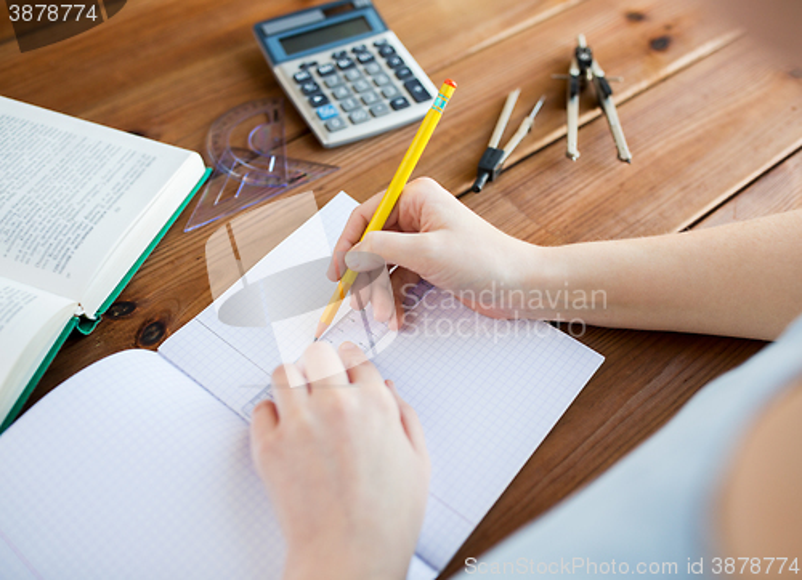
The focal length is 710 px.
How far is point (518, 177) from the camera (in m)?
0.521
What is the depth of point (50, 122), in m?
0.525
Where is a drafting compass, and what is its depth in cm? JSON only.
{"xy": [602, 92], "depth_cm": 55.6}
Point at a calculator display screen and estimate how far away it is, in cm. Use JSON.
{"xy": [324, 36], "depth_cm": 58.9}
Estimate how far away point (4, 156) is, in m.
0.497
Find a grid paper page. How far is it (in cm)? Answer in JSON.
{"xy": [268, 306], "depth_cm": 45.4}
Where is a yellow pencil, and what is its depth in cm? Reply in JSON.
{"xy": [392, 197], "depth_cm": 44.8}
